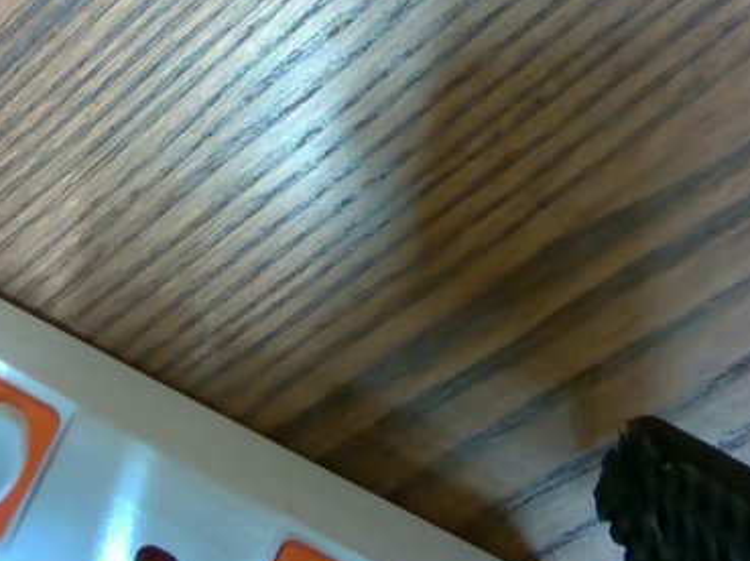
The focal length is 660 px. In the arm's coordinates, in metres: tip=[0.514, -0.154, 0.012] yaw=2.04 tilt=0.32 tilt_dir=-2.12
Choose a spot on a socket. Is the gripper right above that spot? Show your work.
Socket: at (129, 456)
Spot straight below the gripper: (319, 396)
Error right in the picture ≈ -0.026 m
Error up in the picture ≈ -0.004 m
Picture right, in the arm's axes = (cos(yaw), sin(yaw)) = (cos(2.04), sin(2.04)) = (-0.452, 0.892)
Picture up, in the arm's axes = (-sin(yaw), cos(yaw)) = (-0.892, -0.452)
Move = error right × picture right + error up × picture up = -0.026 × (-0.452, 0.892) + (-0.004) × (-0.892, -0.452) = (0.015, -0.021) m
Goal = tip + move = (0.514, -0.154) + (0.015, -0.021) = (0.529, -0.175) m
Distance to move = √(0.015² + (-0.021)²) = 0.026 m
Lined up (within 0.02 m)? 0.026 ≥ 0.02, so no
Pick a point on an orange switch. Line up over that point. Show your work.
Orange switch: at (7, 442)
Spot straight below the gripper: (319, 396)
Error right in the picture ≈ -0.045 m
Error up in the picture ≈ -0.002 m
Picture right, in the arm's axes = (cos(yaw), sin(yaw)) = (cos(2.04), sin(2.04)) = (-0.452, 0.892)
Picture up, in the arm's axes = (-sin(yaw), cos(yaw)) = (-0.892, -0.452)
Move = error right × picture right + error up × picture up = -0.045 × (-0.452, 0.892) + (-0.002) × (-0.892, -0.452) = (0.022, -0.039) m
Goal = tip + move = (0.514, -0.154) + (0.022, -0.039) = (0.536, -0.193) m
Distance to move = √(0.022² + (-0.039)²) = 0.045 m
Already lined up (within 0.02 m)? 0.045 ≥ 0.02, so no
